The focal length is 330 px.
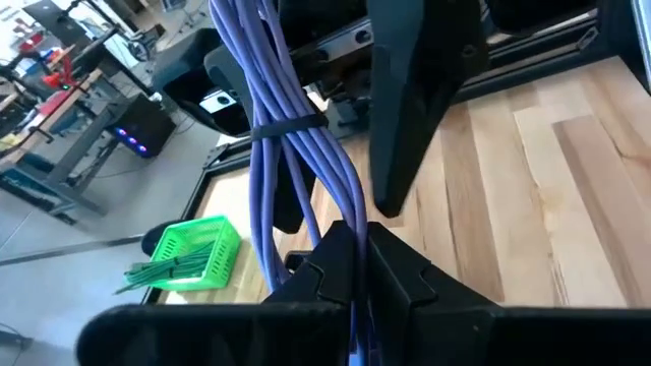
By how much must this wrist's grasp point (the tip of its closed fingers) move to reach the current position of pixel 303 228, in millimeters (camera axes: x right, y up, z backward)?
(-48, -47, -403)

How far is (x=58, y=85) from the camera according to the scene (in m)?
3.436

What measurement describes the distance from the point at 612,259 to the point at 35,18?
509.6cm

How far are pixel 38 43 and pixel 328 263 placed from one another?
193.58 inches

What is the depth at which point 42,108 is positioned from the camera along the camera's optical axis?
3217mm

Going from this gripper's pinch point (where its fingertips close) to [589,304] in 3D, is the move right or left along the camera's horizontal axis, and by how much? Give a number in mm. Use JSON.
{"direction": "right", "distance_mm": 216}

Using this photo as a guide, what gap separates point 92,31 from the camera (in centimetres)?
401.2

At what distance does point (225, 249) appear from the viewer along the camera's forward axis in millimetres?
525

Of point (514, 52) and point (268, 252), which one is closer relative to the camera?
point (268, 252)

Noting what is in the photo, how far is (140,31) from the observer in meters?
4.646

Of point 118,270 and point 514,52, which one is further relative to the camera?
point 118,270

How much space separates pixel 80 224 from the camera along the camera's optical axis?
332.7 centimetres

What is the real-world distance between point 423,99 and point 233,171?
660 millimetres

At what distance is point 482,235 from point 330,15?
1.029 ft

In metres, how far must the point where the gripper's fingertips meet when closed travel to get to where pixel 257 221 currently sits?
0.034

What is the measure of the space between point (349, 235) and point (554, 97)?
18.30 inches

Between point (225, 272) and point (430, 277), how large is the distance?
1.639ft

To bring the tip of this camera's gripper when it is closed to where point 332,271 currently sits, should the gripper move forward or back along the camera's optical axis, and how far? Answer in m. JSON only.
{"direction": "back", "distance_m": 0.039}

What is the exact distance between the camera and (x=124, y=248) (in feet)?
8.530

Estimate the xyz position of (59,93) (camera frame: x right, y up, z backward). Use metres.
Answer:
(-2.770, 0.959, -3.363)

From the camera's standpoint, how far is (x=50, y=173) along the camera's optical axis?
3110mm

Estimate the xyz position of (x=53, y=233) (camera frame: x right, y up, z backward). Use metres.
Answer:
(-2.876, -0.497, -3.413)

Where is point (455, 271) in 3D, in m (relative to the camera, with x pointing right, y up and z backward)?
(0.138, -0.093, -0.355)

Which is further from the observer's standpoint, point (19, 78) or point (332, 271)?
point (19, 78)

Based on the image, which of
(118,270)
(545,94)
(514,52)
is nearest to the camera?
(545,94)

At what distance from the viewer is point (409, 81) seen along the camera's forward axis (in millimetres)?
97

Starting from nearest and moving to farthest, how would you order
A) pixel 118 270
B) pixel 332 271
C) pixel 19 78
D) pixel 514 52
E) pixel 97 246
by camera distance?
pixel 332 271, pixel 514 52, pixel 118 270, pixel 97 246, pixel 19 78
